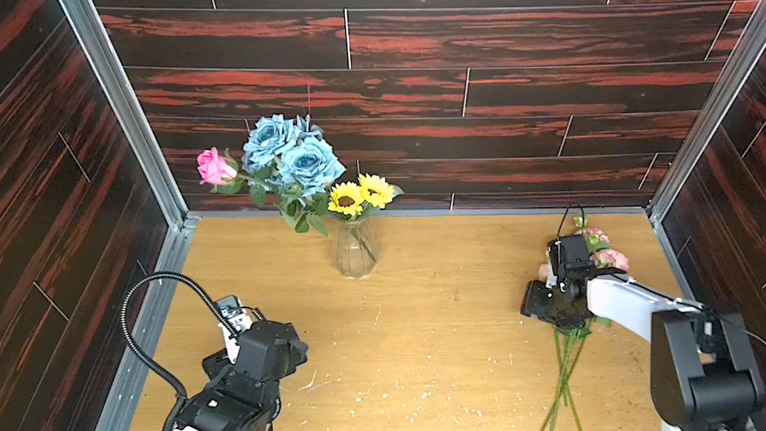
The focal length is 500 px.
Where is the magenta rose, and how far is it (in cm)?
(214, 168), 74.4 cm
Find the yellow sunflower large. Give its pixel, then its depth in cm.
(345, 198), 97.4 cm
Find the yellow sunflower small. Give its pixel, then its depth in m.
(377, 190), 0.960 m
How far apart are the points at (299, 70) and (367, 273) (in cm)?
43.5
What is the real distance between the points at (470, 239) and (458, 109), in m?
0.305
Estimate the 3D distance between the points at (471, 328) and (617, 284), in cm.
38.1
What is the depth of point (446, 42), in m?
0.911
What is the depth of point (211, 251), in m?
1.161
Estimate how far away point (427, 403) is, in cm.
92.3
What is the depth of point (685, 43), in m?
0.923
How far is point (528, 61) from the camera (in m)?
0.939
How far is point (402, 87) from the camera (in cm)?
98.4
